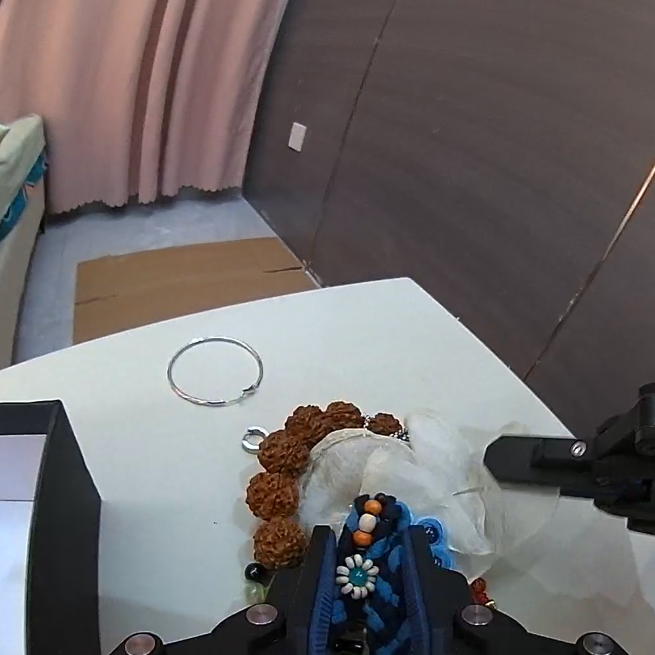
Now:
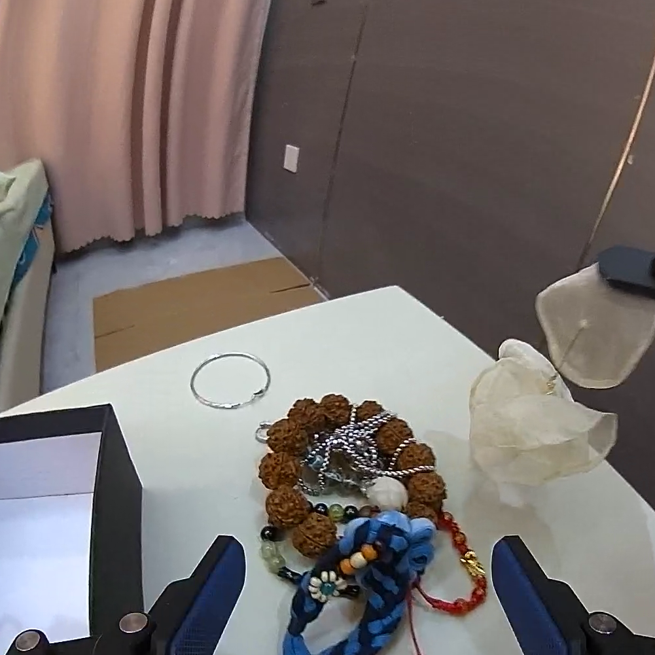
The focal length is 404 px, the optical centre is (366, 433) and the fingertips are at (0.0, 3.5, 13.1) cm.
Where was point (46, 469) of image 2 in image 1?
out of view
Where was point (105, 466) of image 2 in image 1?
[49, 474]
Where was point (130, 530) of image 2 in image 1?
[82, 551]
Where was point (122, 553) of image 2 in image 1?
[70, 579]
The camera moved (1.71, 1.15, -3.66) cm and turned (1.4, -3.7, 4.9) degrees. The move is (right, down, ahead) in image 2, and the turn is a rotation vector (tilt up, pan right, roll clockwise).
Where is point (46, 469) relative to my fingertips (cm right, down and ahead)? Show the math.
In image 1: out of view, so can't triangulate
Estimated depth ≈ 14.0 cm
Right of the camera ≈ -14.5 cm
Down from the camera ≈ 1.6 cm
From the fingertips = (right, down, depth) - fingertips = (-14.5, 1.6, 14.0) - (0.0, 3.5, 13.1) = (-14.5, -1.9, 0.9) cm
Between the fingers? no
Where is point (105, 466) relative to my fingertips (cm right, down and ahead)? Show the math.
In image 1: (49, 474)
Lens distortion: too large to triangulate
Estimated depth ≈ 12.2 cm
Right of the camera ≈ -9.3 cm
Down from the camera ≈ 1.2 cm
From the fingertips = (right, down, depth) - fingertips = (-9.3, 1.2, 12.2) - (0.0, 3.5, 13.1) = (-9.3, -2.3, -0.9) cm
Between the fingers? no
